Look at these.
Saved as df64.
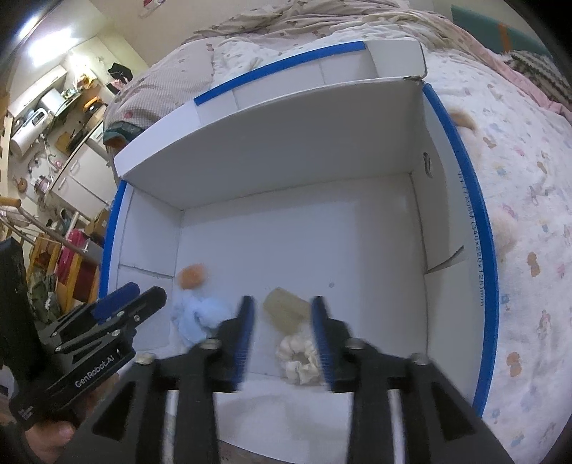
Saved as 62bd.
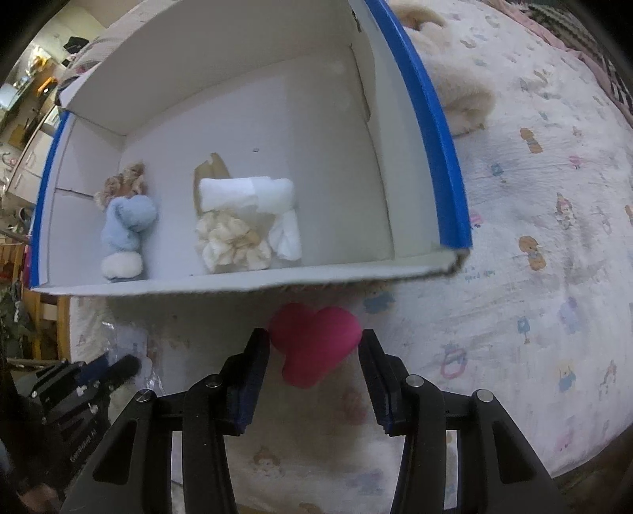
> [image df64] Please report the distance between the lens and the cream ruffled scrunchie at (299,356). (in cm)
around 19.0 cm
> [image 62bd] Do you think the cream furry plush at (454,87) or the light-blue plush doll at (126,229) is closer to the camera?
the cream furry plush
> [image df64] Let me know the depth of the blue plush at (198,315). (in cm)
around 20.4 cm
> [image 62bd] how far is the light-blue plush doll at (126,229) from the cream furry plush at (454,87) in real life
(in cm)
around 30.2 cm
